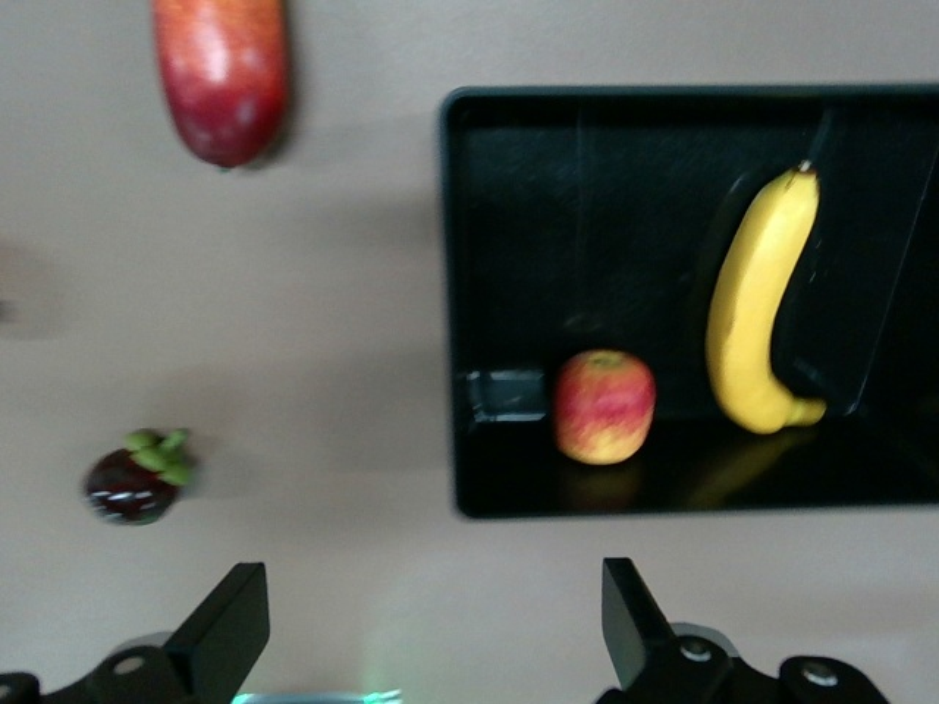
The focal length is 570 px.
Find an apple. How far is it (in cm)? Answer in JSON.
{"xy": [605, 389], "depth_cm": 36.3}
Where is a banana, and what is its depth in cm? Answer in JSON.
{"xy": [754, 399], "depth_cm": 39.3}
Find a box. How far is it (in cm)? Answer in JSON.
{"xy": [594, 201], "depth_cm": 36.5}
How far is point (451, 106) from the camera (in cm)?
25.6
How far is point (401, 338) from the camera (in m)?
0.403
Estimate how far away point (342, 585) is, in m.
0.504
